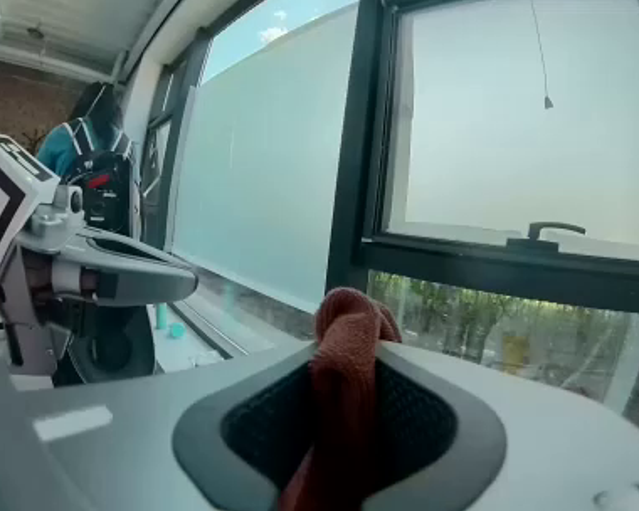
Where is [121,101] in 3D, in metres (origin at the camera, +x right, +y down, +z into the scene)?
(-2.527, -1.803, 2.418)

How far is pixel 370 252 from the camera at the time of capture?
0.702 meters

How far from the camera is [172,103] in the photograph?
181.4cm

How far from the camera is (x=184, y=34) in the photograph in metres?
1.655

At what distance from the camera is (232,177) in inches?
50.81

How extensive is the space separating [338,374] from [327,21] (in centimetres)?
129.8

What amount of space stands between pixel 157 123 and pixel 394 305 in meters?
2.675

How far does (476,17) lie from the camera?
1.552ft

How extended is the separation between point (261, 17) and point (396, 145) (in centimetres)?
137.5

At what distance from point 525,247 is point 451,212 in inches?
8.30

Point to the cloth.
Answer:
[345, 363]

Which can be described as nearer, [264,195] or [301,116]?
[301,116]

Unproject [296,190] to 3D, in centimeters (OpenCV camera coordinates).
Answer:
(-9.2, -25.3, 97.5)

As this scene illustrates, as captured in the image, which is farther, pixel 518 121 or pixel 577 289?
pixel 518 121

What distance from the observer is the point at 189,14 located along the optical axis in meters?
1.405

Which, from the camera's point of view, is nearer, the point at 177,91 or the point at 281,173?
the point at 281,173

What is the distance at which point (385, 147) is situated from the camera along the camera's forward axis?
0.654 metres

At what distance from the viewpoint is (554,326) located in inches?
18.92
